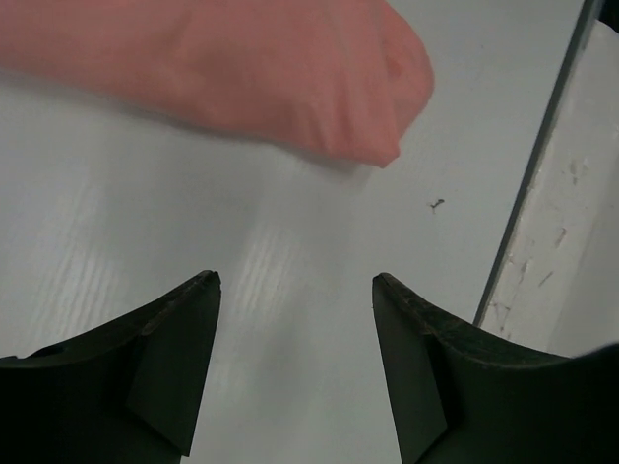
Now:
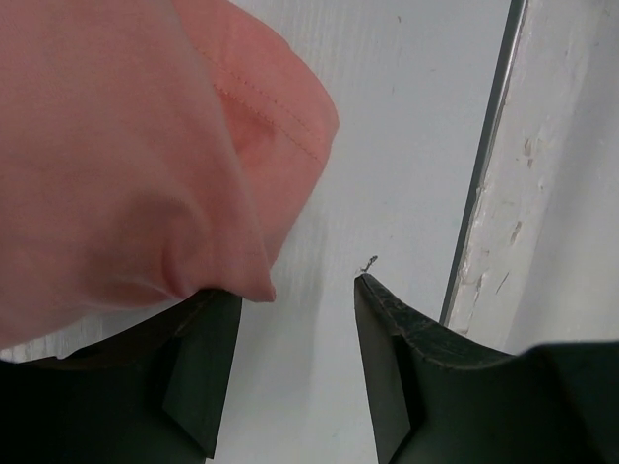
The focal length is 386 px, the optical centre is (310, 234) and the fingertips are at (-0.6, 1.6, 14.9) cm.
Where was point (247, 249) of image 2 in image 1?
[384, 124]
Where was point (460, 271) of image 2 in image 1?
[506, 254]
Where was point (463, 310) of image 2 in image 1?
[507, 287]
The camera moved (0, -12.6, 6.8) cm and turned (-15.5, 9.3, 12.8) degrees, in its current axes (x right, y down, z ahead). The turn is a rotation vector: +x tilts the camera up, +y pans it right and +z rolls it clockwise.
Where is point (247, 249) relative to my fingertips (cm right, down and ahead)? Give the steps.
Same point in image 1: (384, 124)
Lens distortion: small
Corrected for the turn = (384, 124) rotated by (15.5, -9.3, -12.8) degrees = (284, -7)
Parallax in y = -7 - 249 = -256 px
Pixels from centre = -7 - 234 = -241 px
Depth = (focal length * move down - pixels from centre * move ahead) / parallax = (386 * (-12.6) - (-241) * 6.8) / (-256) = (-4863.6 - (-1638.8)) / (-256) = -3224.8 / (-256) = 12.6 cm
Right of the camera = (x - centre x) * depth / focal length = (247 - 310) * 12.6 / 386 = -2.1 cm
Down from the camera = (y - centre y) * depth / focal length = (249 - 234) * 12.6 / 386 = 0.5 cm
Offset = (right, down, depth) - fingertips = (-2.1, 0.5, 12.6) - (-0.6, 1.6, 14.9) = (-1.5, -1.1, -2.3) cm
Between the fingers? no
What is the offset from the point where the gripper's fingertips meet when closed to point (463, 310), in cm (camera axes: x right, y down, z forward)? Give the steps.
Same point in image 1: (507, 287)
Lens distortion: small
Corrected for the turn = (507, 287) rotated by (15.5, -9.3, -12.8) degrees = (431, 146)
Parallax in y = 146 - 310 = -164 px
Pixels from centre = 146 - 234 = -88 px
Depth = (focal length * move down - pixels from centre * move ahead) / parallax = (386 * (-12.6) - (-88) * 6.8) / (-164) = (-4863.6 - (-598.4)) / (-164) = -4265.2 / (-164) = 26.0 cm
Right of the camera = (x - centre x) * depth / focal length = (463 - 310) * 26.0 / 386 = 10.3 cm
Down from the camera = (y - centre y) * depth / focal length = (310 - 234) * 26.0 / 386 = 5.1 cm
Offset = (right, down, depth) - fingertips = (10.3, 5.1, 26.0) - (-0.6, 1.6, 14.9) = (10.9, 3.5, 11.1) cm
Between the fingers? no
